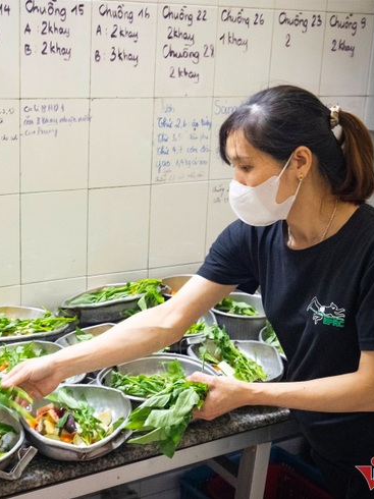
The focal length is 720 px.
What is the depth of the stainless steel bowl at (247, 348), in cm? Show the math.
Opposite edges: (190, 345), (283, 375)
True size ≈ 31.1 cm
Apparent size = √((283 − 190)² + (375 − 345)²) = 98 px
Depth = focal length × true size ÷ apparent size = 720 × 31.1 ÷ 98 = 228.5 cm
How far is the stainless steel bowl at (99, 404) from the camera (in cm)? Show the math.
Opposite edges: (25, 432), (131, 433)
True size ≈ 26.4 cm
Apparent size = √((131 − 25)² + (433 − 432)²) = 106 px
Depth = focal length × true size ÷ apparent size = 720 × 26.4 ÷ 106 = 179.3 cm
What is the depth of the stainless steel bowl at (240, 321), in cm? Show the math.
Opposite edges: (212, 312), (264, 312)
True size ≈ 18.0 cm
Apparent size = 264 − 212 = 52 px
Depth = focal length × true size ÷ apparent size = 720 × 18.0 ÷ 52 = 249.2 cm
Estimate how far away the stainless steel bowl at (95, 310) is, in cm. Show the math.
Opposite edges: (59, 308), (141, 296)
True size ≈ 28.1 cm
Apparent size = √((141 − 59)² + (308 − 296)²) = 83 px
Depth = focal length × true size ÷ apparent size = 720 × 28.1 ÷ 83 = 243.8 cm
